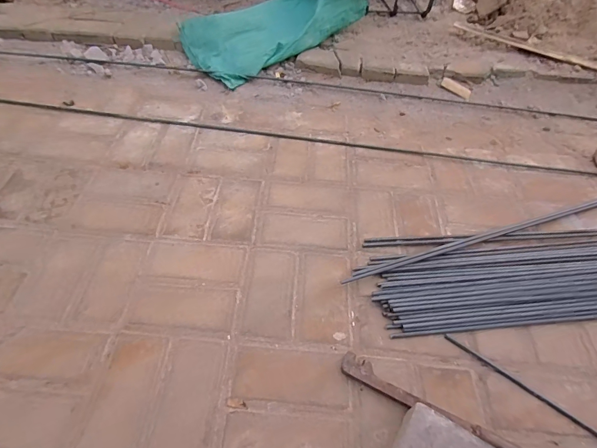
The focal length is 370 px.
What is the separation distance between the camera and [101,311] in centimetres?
67.0

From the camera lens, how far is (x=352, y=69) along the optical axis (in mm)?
1189

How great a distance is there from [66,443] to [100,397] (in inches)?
2.78

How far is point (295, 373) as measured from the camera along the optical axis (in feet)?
2.04

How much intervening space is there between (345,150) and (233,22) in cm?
63.1

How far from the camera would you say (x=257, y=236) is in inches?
31.50

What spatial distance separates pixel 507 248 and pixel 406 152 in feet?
1.15

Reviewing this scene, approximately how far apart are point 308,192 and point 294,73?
50.3cm

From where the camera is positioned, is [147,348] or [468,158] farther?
[468,158]

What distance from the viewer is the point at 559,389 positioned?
632mm

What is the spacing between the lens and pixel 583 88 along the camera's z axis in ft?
3.89

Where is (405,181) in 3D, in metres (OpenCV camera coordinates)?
(0.263, -0.104, 0.927)

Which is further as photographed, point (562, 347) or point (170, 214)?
point (170, 214)

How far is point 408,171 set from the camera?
3.118 ft

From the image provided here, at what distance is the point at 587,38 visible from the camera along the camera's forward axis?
1274mm

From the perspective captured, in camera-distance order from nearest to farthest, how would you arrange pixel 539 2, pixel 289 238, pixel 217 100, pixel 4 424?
pixel 4 424 < pixel 289 238 < pixel 217 100 < pixel 539 2

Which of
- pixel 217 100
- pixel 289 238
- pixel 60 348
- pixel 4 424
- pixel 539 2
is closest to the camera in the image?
pixel 4 424

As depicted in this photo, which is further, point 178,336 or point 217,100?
point 217,100

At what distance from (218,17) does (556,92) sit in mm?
1098

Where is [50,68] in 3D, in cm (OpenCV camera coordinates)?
(-79.6, -49.8, 116.2)

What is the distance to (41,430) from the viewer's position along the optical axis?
53.3 cm

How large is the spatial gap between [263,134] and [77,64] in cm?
68.6

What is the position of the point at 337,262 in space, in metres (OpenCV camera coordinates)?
(0.080, 0.080, 0.766)
